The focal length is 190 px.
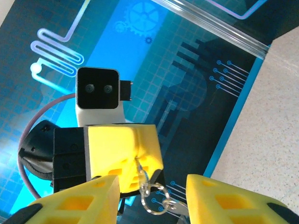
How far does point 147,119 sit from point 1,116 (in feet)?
1.812

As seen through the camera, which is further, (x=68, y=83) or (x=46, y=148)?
(x=68, y=83)

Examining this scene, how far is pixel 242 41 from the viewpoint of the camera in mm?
763

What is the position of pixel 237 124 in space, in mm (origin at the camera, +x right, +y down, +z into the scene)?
(314, 43, 670)

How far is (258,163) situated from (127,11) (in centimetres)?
70.6

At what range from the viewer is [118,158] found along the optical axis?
110mm

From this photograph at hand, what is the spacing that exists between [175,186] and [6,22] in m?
0.912

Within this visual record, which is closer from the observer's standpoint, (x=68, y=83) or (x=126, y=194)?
(x=126, y=194)

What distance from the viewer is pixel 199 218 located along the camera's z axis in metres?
0.072

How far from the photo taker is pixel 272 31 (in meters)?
0.676

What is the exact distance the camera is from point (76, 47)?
0.740m

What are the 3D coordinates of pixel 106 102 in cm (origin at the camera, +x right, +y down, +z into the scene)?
(-4.4, -1.0, 19.4)

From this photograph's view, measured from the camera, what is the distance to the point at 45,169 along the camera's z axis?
23.1 cm

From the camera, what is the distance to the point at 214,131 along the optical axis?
76.3 cm

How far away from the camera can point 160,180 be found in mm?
182

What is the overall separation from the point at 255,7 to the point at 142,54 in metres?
0.415

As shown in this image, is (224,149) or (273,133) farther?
(224,149)

